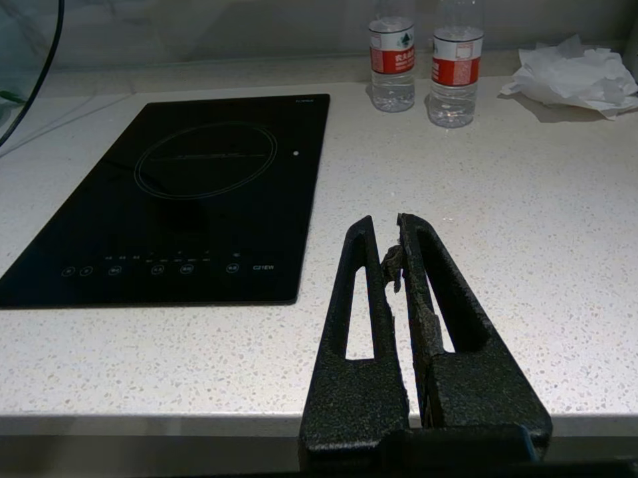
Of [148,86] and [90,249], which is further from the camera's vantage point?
[148,86]

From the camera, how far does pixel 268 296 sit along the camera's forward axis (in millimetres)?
406

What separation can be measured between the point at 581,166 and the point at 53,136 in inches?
30.41

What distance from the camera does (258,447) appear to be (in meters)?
0.368

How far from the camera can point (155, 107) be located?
0.743 metres

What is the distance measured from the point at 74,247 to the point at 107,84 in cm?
43.5

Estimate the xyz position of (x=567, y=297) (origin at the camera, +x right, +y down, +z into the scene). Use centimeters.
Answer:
(22.4, 5.3, 36.5)

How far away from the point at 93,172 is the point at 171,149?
0.343ft

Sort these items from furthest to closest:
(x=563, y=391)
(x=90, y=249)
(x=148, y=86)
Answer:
(x=148, y=86) → (x=90, y=249) → (x=563, y=391)

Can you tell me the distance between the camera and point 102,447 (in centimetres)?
40.0

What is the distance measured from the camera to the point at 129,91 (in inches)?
31.32

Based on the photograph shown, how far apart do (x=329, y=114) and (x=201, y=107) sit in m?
0.214

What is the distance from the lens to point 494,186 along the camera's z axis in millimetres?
491

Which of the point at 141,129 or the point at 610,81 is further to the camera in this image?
the point at 141,129

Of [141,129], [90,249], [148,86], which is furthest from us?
[148,86]

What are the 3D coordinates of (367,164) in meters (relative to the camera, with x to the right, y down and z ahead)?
(0.063, -0.096, 0.555)

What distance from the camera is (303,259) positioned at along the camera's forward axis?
0.439m

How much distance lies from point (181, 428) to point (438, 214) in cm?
32.3

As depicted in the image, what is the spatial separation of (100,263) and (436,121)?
0.467m

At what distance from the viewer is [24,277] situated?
469mm

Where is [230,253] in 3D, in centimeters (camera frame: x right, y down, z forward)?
(-9.1, 1.6, 45.5)

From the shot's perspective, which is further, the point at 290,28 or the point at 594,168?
the point at 290,28

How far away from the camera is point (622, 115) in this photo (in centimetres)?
57.2
